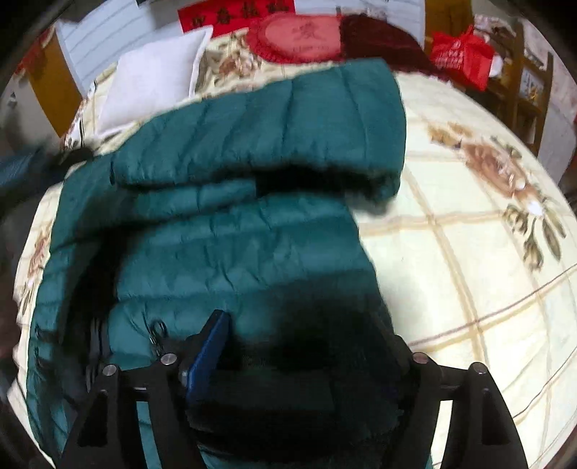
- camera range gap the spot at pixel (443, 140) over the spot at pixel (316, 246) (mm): 81
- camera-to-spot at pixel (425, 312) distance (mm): 125
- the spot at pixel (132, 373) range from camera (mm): 61
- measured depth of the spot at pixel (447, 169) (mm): 191
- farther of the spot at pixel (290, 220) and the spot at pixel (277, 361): spot at pixel (290, 220)
